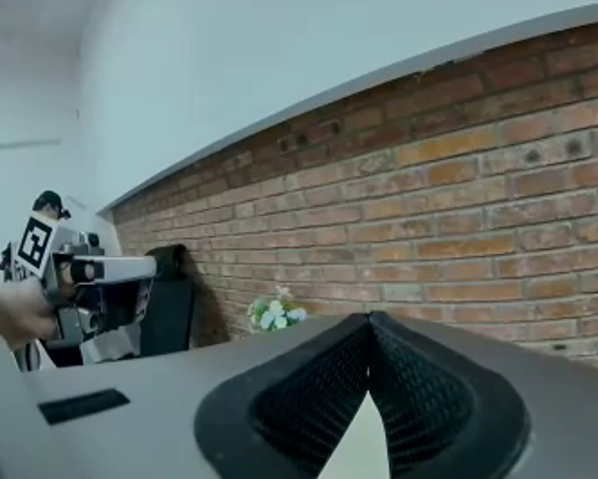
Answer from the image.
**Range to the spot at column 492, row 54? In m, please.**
Around 0.375 meters.

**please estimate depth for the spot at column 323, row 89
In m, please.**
Around 0.511 meters.

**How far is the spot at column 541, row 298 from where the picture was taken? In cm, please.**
Around 46.4 centimeters.

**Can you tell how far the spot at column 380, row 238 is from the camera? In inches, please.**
Around 27.2 inches.

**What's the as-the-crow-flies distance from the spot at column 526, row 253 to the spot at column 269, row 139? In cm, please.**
Around 79.0 centimeters.

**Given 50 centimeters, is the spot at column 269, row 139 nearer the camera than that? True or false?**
False.

